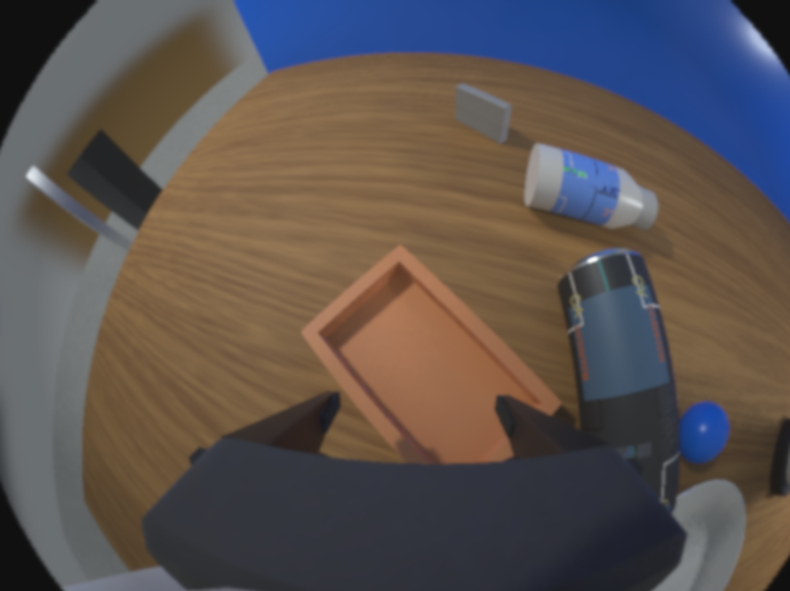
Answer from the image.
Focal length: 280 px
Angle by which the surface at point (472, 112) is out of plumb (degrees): 0°
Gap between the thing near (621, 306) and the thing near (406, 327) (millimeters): 9 mm
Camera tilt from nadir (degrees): 23°
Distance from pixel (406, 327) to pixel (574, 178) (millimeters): 132 mm
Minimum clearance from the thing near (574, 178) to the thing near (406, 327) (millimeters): 80 mm
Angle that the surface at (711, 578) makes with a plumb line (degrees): 48°
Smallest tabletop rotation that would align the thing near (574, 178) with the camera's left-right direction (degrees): 14°
